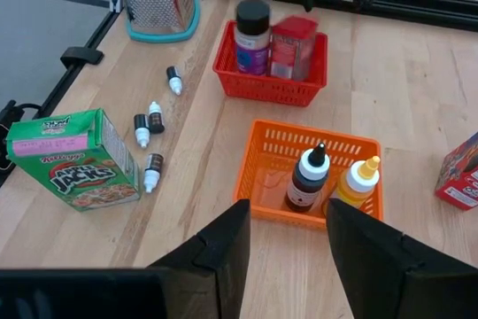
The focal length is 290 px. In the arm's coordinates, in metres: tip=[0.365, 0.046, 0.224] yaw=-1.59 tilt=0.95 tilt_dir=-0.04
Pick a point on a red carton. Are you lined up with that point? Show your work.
Red carton: pixel (291, 44)
Where the gripper would land if lowered vertically: (262, 301)
Error right in the image ≈ 0.033 m
Error up in the image ≈ 0.283 m
Image right, in the arm's axes = (cos(yaw), sin(yaw)) = (cos(-1.59), sin(-1.59)) = (-0.019, -1.000)
Image up, in the arm's axes = (-sin(yaw), cos(yaw)) = (1.000, -0.019)
Move = error right × image right + error up × image up = 0.033 × (-0.019, -1.000) + 0.283 × (1.000, -0.019) = (0.282, -0.038) m
Goal = tip + move = (0.365, 0.046) + (0.282, -0.038) = (0.647, 0.008) m
Length of the move = √(0.282² + (-0.038)²) = 0.285 m
Lined up (within 0.02 m)? 0.285 ≥ 0.02, so no
